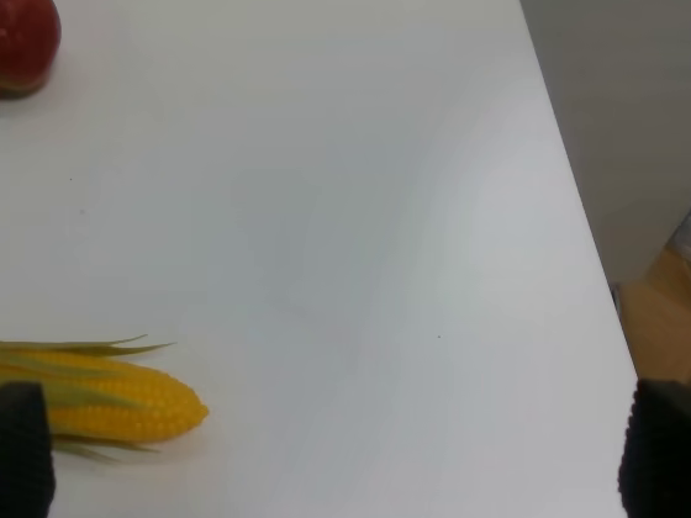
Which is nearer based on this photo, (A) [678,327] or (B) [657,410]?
(B) [657,410]

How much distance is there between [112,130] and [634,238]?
2.566 feet

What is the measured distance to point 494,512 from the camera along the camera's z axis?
0.340m

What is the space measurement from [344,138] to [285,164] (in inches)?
1.74

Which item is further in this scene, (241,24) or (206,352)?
(241,24)

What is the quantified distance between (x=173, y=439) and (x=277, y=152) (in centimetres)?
19.9

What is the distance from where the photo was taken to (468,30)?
0.552m

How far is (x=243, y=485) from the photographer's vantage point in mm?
346

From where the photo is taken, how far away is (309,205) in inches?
17.73

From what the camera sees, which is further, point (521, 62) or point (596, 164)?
point (596, 164)

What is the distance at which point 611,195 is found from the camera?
955mm

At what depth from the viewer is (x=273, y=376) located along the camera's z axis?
38.0cm

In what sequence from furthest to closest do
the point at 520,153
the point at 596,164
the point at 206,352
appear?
the point at 596,164 > the point at 520,153 > the point at 206,352

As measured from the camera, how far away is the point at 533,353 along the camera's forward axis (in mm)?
390

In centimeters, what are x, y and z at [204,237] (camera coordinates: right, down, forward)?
(-8.3, -1.3, 43.4)

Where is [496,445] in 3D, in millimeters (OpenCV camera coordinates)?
(72, 89, 360)

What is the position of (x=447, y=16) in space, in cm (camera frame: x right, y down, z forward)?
(7.6, -18.2, 56.2)

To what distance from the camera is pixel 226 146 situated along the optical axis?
480mm

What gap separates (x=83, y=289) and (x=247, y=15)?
26.3 centimetres

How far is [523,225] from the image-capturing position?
0.442 metres

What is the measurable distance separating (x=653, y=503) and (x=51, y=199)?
0.414 m

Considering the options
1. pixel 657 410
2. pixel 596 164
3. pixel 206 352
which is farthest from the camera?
pixel 596 164

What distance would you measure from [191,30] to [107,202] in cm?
17.4
